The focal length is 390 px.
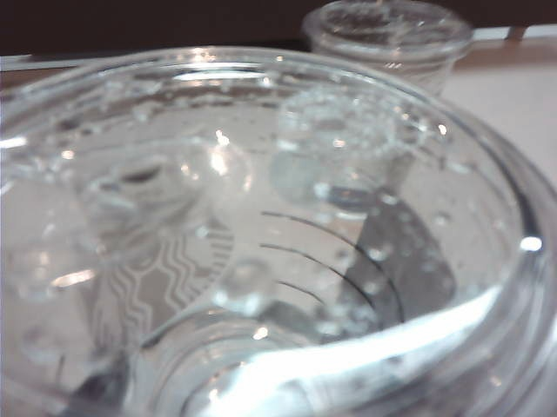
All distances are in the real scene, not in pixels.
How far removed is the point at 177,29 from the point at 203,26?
0.03m

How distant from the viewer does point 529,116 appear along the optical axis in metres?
0.42

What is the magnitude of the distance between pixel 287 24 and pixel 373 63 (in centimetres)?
34.3

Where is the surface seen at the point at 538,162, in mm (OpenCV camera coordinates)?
(222, -41, 350)

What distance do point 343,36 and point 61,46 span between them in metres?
0.40

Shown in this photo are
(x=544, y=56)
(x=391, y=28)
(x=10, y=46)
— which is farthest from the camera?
(x=544, y=56)

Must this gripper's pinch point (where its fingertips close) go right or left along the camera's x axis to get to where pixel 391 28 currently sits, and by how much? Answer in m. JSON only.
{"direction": "right", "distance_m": 0.068}

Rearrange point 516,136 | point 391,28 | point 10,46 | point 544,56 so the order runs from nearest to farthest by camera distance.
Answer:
point 391,28
point 516,136
point 10,46
point 544,56

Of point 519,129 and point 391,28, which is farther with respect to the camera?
point 519,129

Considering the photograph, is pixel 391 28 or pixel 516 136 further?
pixel 516 136

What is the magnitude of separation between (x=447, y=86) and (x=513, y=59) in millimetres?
158

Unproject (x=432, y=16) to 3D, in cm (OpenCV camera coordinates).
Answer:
(8.3, -11.0, 22.5)

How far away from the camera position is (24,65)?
1.641ft

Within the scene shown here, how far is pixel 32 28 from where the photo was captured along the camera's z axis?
445 mm

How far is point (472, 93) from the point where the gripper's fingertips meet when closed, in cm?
46.7

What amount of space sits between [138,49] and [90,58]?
0.06 metres

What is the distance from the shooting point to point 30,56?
475mm

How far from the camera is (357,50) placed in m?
0.21

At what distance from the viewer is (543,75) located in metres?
0.51

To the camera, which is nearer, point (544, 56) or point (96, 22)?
point (96, 22)

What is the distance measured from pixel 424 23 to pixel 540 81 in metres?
0.37

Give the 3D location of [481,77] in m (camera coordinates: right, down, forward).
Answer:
(0.248, -0.167, 0.503)

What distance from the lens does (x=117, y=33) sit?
0.47 metres

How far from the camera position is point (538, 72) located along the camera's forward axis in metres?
0.52

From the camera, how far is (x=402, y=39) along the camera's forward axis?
0.21 m

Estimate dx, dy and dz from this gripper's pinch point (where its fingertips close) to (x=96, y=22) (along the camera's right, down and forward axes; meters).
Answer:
(-0.209, -0.254, 0.361)
